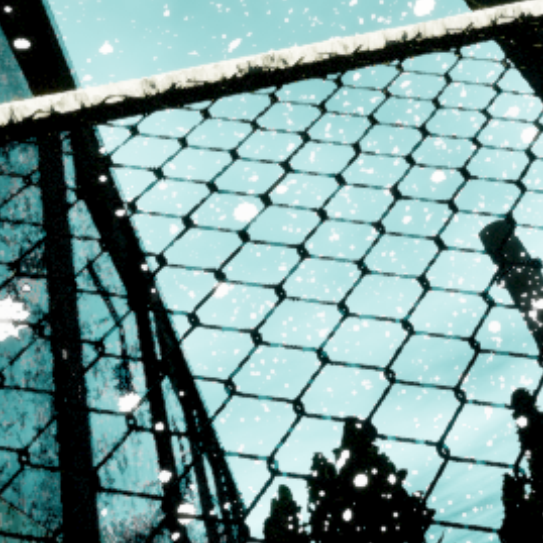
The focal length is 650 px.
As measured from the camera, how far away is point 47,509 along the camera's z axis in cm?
1013

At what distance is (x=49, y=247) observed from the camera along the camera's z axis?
1344 cm

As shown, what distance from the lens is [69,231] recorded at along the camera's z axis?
44.8 ft

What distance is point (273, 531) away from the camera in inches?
2083

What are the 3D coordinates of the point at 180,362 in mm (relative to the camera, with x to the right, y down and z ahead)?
(-3610, 3608, 28836)

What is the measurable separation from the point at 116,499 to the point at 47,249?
17.6 feet

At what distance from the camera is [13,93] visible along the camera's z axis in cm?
1381

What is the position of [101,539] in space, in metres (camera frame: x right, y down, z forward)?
(-2.41, 3.88, 10.60)

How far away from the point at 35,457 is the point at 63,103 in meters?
9.53

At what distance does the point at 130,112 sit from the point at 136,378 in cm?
2009

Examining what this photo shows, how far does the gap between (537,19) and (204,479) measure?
3112 centimetres

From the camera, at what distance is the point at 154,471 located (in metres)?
20.2

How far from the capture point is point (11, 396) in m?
9.68

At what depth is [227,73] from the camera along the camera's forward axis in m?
1.53

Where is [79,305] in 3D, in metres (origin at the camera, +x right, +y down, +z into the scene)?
(-3.50, 0.53, 12.89)

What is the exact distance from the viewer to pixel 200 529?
92.5 feet

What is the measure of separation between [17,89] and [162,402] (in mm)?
11542

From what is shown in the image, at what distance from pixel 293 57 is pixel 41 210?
13253 millimetres
